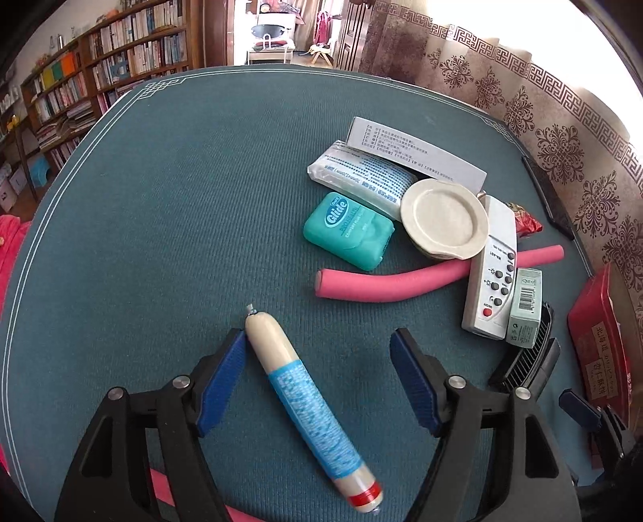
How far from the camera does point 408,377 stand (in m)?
0.09

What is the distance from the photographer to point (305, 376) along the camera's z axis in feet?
0.34

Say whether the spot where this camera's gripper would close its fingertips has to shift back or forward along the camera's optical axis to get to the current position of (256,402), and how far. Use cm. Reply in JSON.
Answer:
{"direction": "back", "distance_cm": 2.5}

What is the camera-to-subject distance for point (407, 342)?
0.320 feet

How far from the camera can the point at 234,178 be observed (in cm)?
17.1

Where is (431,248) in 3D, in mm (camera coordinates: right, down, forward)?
(70, -12, 141)

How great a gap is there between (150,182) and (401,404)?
9.44 inches

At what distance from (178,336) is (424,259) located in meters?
0.16

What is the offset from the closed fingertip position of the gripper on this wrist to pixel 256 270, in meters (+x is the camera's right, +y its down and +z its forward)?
(-0.035, -0.034, 0.009)

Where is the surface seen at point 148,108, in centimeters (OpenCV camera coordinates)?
(-23.1, -21.9, 22.2)

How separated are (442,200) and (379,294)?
8.5 cm

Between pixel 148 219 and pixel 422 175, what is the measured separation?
0.21 meters

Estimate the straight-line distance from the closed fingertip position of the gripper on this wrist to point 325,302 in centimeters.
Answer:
1.8

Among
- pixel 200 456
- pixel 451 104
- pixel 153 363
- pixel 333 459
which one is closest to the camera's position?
pixel 200 456

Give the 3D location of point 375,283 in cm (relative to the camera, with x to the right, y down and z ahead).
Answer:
(3.1, 0.8, 13.0)

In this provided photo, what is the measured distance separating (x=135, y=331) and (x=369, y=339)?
13.5 cm

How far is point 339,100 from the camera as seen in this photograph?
0.843 ft

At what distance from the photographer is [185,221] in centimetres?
14.8

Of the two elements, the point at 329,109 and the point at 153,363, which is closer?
the point at 153,363

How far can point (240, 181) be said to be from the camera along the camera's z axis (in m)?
0.17

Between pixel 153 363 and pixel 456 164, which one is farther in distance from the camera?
pixel 456 164

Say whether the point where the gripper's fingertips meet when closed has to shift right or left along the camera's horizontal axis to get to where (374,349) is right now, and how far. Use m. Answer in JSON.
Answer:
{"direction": "right", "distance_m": 0.031}

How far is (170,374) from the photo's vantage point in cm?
10.4

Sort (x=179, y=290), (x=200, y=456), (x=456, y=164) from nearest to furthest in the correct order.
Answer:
(x=200, y=456) < (x=179, y=290) < (x=456, y=164)

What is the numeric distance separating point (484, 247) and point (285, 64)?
1.348 feet

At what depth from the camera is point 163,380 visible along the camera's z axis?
10.2cm

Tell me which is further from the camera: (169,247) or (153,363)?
(169,247)
